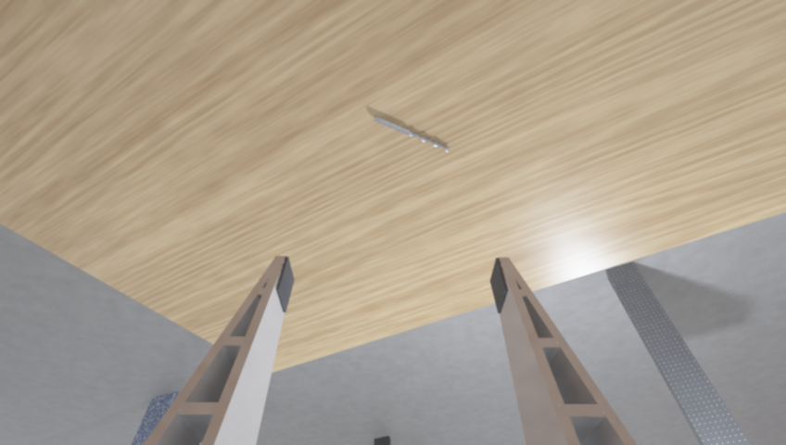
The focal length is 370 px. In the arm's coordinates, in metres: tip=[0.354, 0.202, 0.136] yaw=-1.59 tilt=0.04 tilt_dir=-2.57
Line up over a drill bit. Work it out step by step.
Drill bit: at (408, 132)
Going straight down, the gripper lands at: (388, 86)
Gap right in the picture ≈ 0.016 m
Gap up in the picture ≈ -0.037 m
Picture right, in the arm's axes = (cos(yaw), sin(yaw)) = (cos(-1.59), sin(-1.59)) = (-0.019, -1.000)
Picture up, in the arm's axes = (-sin(yaw), cos(yaw)) = (1.000, -0.019)
Move = gap right · picture right + gap up · picture up = 0.016 · (-0.019, -1.000) + (-0.037) · (1.000, -0.019) = (-0.037, -0.015) m
Goal = tip + move = (0.354, 0.202) + (-0.037, -0.015) = (0.317, 0.187) m
Length of the move = √((-0.037)² + (-0.015)²) = 0.040 m
Already lined up (within 0.02 m)? 0.040 ≥ 0.02, so no
